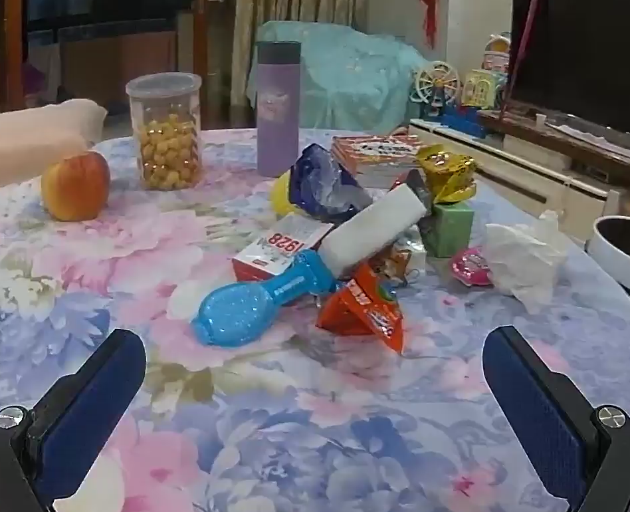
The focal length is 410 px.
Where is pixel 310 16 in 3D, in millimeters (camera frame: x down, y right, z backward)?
(-1680, -33, -2540)

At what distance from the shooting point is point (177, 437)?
0.20 m

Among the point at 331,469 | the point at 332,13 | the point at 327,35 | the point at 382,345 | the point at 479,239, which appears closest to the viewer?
the point at 331,469

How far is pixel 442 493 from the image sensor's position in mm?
175

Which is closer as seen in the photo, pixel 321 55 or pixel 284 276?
pixel 284 276

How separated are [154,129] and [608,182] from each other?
1.50 m

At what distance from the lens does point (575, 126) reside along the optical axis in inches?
53.13

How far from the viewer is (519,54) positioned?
141.3cm

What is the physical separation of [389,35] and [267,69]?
2244mm

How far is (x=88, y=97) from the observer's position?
10.656 ft

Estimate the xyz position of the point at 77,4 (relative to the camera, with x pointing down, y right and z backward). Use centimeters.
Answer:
(-224.7, -220.6, -276.8)

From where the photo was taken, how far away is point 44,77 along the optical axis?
2.76m

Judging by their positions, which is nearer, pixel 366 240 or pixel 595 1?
pixel 366 240

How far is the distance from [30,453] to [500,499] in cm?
20.4

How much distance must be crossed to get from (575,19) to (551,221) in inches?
59.29

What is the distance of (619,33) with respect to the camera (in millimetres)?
1037

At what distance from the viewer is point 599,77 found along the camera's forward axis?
1184mm

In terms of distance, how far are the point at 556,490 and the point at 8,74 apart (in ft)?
9.89

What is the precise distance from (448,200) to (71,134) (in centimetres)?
157.3

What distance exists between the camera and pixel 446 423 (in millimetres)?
216

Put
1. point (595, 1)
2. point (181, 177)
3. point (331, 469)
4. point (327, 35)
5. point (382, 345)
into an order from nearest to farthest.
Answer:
1. point (331, 469)
2. point (382, 345)
3. point (181, 177)
4. point (595, 1)
5. point (327, 35)

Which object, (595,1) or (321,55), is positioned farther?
(321,55)

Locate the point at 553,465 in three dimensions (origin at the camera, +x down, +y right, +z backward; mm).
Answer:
(45, 49, -67)
